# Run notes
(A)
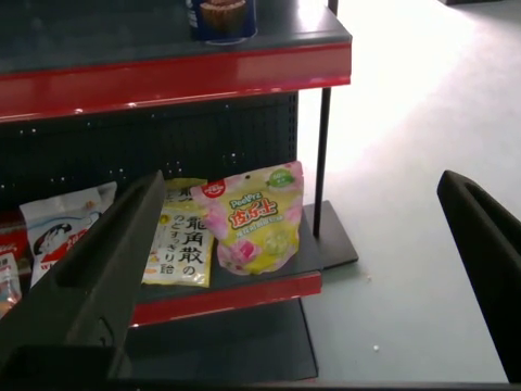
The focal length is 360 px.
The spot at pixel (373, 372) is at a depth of one thousand one hundred seven millimetres.
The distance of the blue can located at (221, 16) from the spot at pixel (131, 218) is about two hundred eighty millimetres.
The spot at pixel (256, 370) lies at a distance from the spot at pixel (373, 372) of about three hundred ninety-one millimetres.
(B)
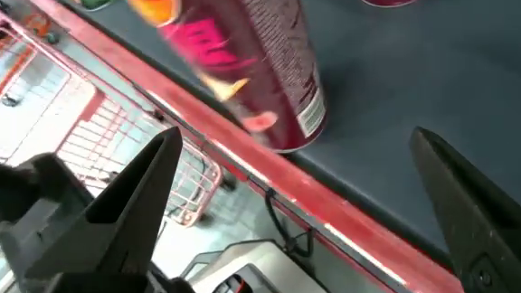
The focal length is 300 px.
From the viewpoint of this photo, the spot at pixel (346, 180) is two hundred three millimetres away.
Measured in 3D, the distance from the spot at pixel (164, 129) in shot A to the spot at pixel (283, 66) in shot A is four hundred seventy-eight millimetres.
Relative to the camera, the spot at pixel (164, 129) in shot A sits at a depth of seven hundred sixty-eight millimetres.
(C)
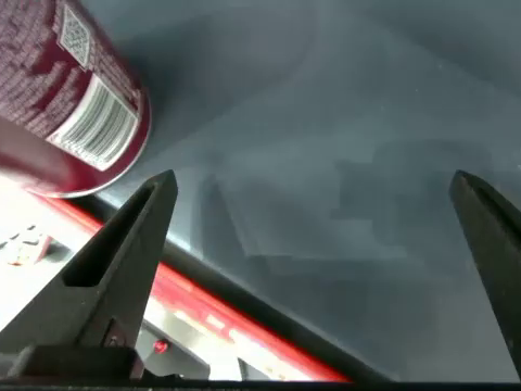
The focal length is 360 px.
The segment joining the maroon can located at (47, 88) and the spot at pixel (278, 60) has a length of ninety-three millimetres.
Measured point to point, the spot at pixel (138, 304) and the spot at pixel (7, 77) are seventy-three millimetres apart.
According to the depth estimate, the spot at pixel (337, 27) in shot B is two hundred fifty-five millimetres from the camera.
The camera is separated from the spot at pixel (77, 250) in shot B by seventy-one millimetres.
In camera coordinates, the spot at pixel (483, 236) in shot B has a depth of seventy-seven millimetres.
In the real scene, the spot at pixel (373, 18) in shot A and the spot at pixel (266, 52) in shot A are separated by three thousand one hundred seventy-eight millimetres, point to point.
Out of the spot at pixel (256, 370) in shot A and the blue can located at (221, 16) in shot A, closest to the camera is the blue can located at (221, 16) in shot A.
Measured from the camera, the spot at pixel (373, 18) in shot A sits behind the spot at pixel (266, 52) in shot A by two thousand six hundred ninety-four millimetres.
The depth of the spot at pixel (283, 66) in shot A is three hundred forty-seven millimetres.
